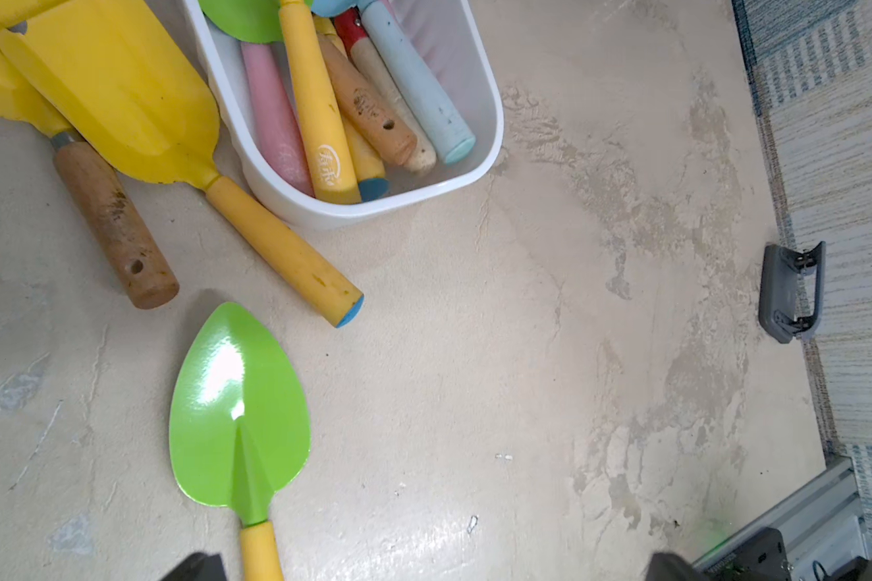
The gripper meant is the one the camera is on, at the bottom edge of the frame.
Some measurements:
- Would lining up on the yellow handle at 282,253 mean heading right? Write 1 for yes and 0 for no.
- 0
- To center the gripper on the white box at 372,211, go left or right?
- In the photo, the white box at 372,211 is found to the left of the gripper.
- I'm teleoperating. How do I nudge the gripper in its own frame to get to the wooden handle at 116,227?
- In the end effector's own frame, reaching the wooden handle at 116,227 takes a move of 150 mm left, 32 mm up and 143 mm forward.
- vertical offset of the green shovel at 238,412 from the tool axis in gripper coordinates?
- The TCP, moving up or down in the end effector's frame to center on the green shovel at 238,412, needs to go 60 mm down.
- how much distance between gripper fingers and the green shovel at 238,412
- The straight-line distance between the gripper tips and the green shovel at 238,412 is 179 mm.
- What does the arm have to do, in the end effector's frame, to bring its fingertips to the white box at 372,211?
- In the gripper frame, the offset from the fingertips to the white box at 372,211 is 33 mm left, 33 mm up and 170 mm forward.
